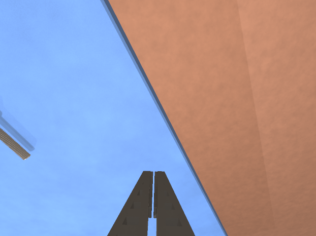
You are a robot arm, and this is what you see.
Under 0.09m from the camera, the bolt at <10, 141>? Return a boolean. False
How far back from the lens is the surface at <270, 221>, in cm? 176.8
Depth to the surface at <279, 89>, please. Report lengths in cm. 96.9
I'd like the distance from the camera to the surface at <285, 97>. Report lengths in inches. 39.3
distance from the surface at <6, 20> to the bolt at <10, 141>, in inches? 4.3
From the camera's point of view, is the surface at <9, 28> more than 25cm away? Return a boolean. False
